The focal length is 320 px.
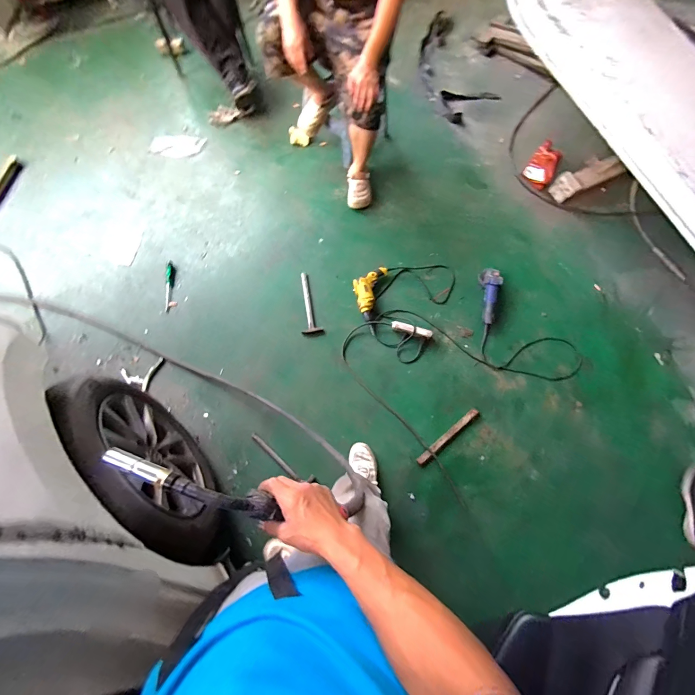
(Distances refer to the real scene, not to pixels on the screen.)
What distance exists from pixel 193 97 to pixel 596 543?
3.098 m

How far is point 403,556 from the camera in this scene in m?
1.186

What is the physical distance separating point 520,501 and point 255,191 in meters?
1.914

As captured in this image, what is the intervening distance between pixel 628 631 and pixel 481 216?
167.1cm

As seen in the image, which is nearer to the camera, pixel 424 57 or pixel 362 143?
pixel 362 143

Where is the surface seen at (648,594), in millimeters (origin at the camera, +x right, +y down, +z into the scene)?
(394, 324, 421)

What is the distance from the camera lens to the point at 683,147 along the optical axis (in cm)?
124.7

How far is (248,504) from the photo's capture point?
17.36 inches

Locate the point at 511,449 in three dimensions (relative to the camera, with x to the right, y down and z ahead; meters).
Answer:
(0.669, 0.415, 1.310)

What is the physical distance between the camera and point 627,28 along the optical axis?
1378mm

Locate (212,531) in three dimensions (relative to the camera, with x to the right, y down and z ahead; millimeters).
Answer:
(-441, 600, 1048)

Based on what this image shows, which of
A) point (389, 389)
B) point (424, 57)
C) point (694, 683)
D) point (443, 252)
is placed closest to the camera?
point (694, 683)

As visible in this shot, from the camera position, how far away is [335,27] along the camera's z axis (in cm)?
125.7

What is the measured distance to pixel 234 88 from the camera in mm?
1747

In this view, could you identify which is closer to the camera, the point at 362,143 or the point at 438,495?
the point at 438,495

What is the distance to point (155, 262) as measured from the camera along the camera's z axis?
1.566 m

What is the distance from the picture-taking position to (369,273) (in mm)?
1533

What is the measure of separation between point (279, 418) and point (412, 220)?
1.187m

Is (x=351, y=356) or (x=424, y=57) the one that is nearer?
(x=351, y=356)

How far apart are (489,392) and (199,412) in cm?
124.6

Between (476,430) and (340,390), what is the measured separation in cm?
59.1

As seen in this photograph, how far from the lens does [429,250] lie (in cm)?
161.9

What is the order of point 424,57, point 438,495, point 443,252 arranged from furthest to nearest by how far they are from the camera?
point 424,57 → point 443,252 → point 438,495
